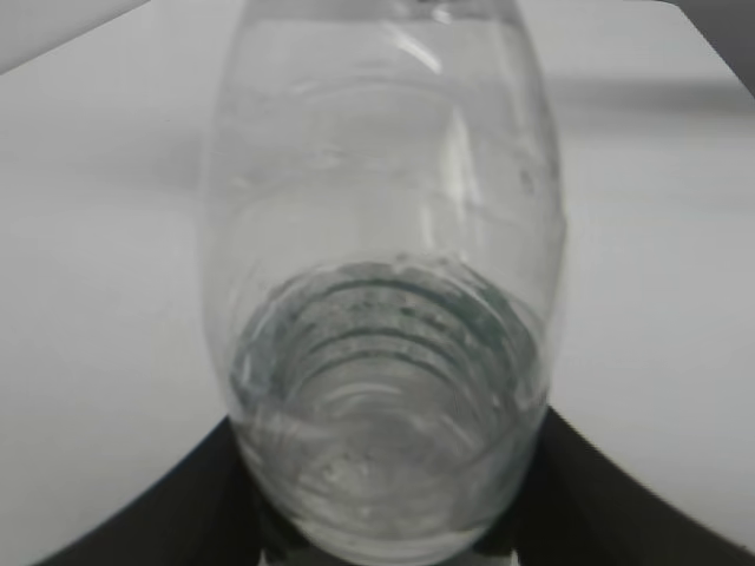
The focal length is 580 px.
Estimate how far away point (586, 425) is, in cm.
18.5
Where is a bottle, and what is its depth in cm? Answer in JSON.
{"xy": [383, 223], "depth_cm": 29.1}
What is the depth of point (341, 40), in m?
0.485
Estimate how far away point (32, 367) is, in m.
0.213
